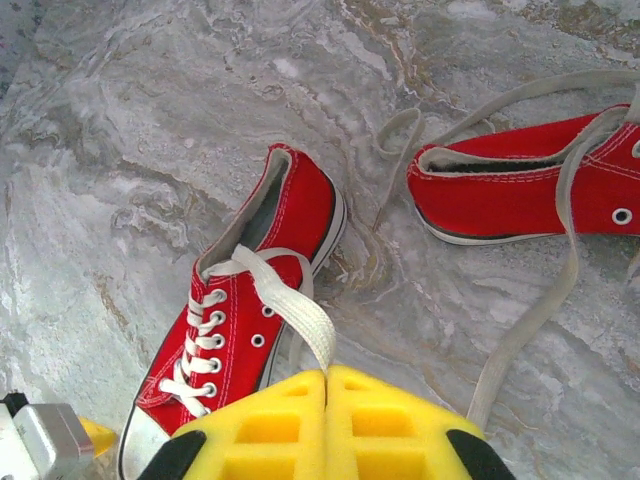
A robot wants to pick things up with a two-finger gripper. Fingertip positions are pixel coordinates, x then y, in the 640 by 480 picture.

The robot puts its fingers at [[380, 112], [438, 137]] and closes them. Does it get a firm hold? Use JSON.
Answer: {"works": true}

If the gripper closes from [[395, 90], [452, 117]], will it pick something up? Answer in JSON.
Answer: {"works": false, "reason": "misses"}

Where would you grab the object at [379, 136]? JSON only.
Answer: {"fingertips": [[371, 124], [428, 148]]}

